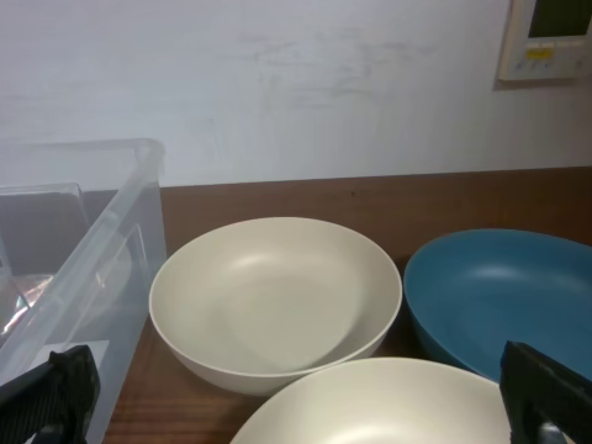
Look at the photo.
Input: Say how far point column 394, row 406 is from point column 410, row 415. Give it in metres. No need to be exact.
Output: approximately 0.01m
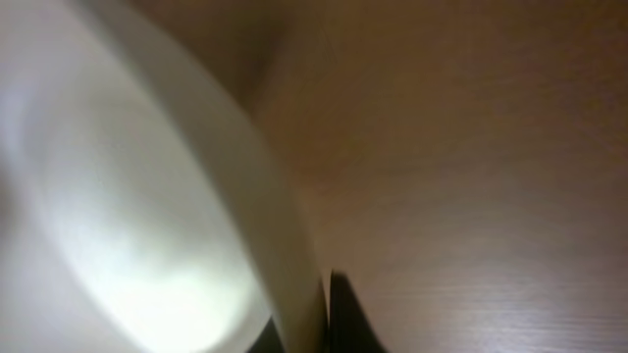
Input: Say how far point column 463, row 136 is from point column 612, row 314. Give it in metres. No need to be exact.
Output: approximately 0.13m
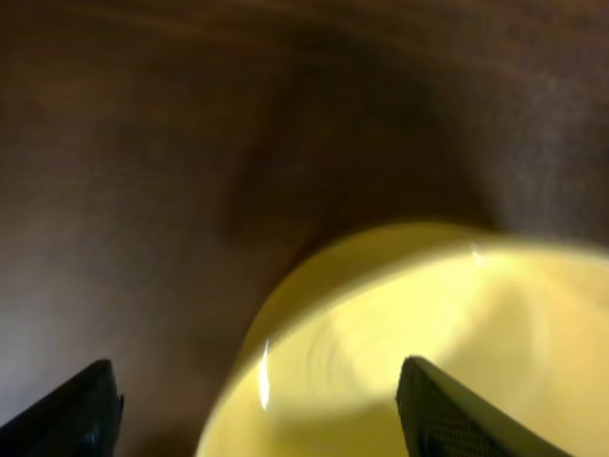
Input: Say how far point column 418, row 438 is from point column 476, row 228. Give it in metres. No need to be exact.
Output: approximately 0.07m
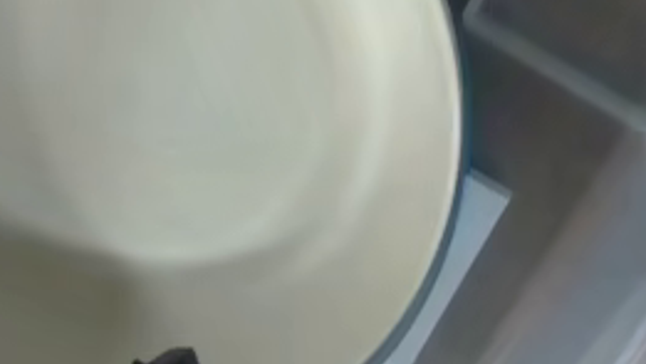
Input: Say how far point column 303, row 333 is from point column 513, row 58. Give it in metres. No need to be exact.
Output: approximately 0.11m
